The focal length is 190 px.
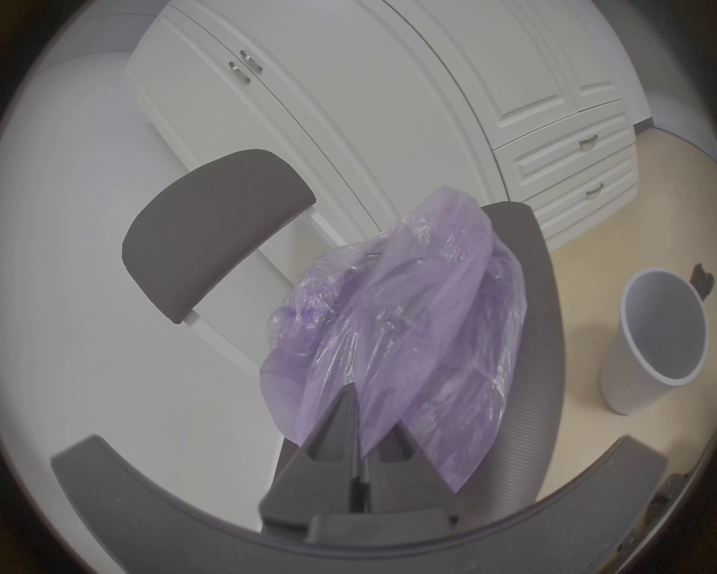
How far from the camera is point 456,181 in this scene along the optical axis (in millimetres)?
464

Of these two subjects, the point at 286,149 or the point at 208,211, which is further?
the point at 286,149

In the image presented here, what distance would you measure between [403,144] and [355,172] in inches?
5.86

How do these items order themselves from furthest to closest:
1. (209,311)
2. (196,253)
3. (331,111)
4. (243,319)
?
1. (243,319)
2. (209,311)
3. (331,111)
4. (196,253)

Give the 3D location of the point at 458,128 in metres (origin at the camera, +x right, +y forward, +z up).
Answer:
(0.259, 0.377, 0.413)

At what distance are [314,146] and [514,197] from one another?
60.3 centimetres

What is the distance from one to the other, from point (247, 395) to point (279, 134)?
849mm

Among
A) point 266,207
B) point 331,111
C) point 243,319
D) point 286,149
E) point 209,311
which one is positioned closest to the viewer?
point 266,207

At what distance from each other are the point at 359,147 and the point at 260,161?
25.4cm

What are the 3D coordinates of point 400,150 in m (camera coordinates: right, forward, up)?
(0.110, 0.435, 0.359)

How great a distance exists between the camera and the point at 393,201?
523mm

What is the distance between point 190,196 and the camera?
0.254 metres

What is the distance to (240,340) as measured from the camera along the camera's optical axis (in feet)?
2.202

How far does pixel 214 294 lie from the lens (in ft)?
2.119

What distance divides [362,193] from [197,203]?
40.8cm

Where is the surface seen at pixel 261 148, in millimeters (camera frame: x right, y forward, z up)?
(-280, 448, 403)

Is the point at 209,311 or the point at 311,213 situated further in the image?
the point at 209,311

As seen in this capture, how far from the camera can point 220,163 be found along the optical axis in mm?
294

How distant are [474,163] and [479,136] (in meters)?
0.076

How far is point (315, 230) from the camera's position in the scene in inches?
17.95

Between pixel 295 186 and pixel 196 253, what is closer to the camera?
pixel 196 253

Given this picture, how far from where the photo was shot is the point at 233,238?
0.297 meters

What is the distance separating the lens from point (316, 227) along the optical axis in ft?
1.475
